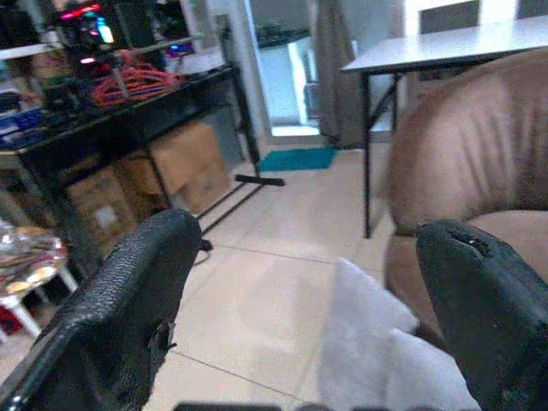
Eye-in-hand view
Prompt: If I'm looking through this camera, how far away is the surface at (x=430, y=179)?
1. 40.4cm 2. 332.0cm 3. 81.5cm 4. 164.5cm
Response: 3

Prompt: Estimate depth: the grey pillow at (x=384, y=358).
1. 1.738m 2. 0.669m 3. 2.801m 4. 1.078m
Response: 2

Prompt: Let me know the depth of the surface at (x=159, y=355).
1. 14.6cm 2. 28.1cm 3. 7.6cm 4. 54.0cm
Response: 3

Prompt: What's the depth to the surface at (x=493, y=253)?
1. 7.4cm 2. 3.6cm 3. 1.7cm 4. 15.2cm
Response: 1

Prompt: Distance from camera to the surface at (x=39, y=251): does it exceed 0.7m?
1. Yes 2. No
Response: 1

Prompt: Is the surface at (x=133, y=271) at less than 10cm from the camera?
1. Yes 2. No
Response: 1

